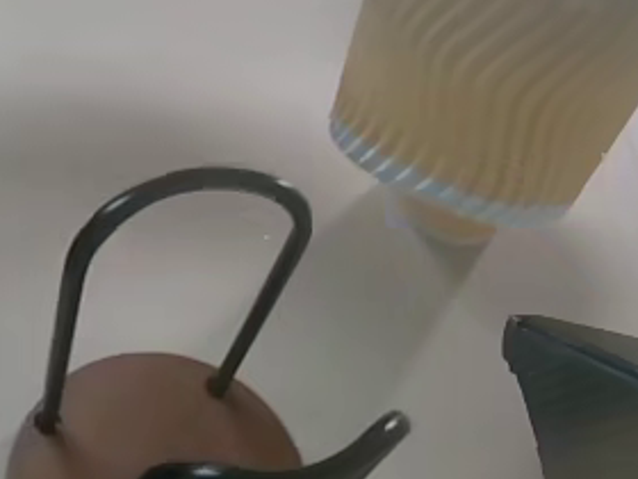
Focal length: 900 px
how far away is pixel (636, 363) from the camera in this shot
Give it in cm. Approximately 8.3 cm.
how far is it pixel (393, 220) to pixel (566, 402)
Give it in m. I'd say 0.307 m.
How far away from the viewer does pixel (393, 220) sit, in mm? 400 mm or so.
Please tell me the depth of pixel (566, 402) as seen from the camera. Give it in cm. Depth: 9.4 cm.
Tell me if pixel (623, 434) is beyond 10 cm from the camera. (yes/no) No
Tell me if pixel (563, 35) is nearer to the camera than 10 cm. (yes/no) No
